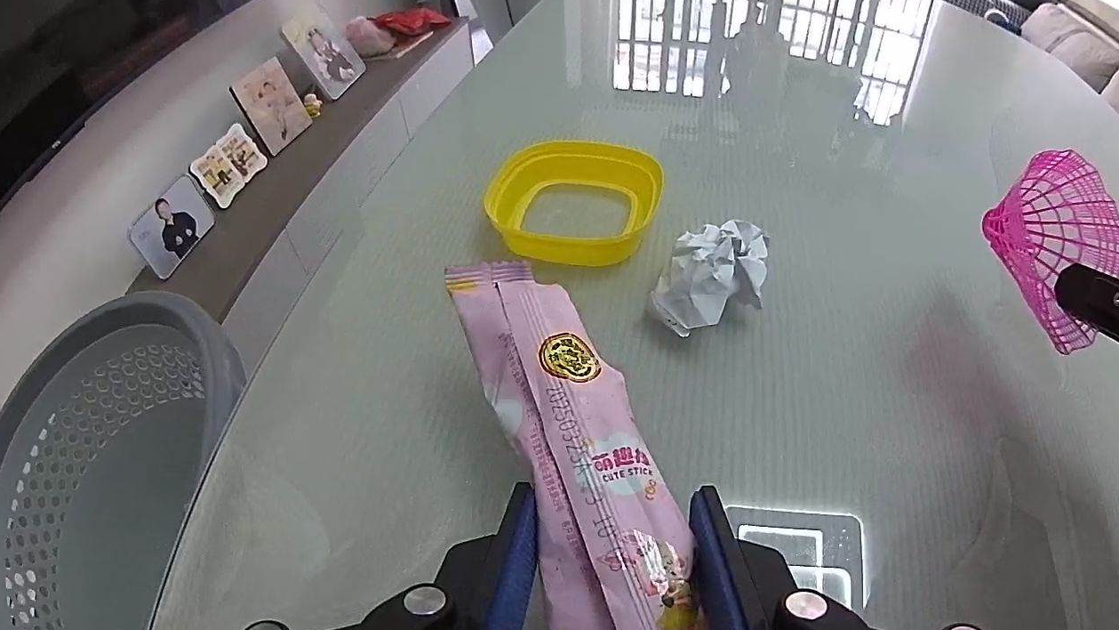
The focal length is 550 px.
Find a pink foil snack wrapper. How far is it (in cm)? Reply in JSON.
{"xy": [588, 504], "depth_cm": 10.6}
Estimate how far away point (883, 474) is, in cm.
16.6
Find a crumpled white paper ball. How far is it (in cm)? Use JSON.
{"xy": [714, 282], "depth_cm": 18.5}
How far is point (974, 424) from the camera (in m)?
0.178
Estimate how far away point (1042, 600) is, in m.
0.133
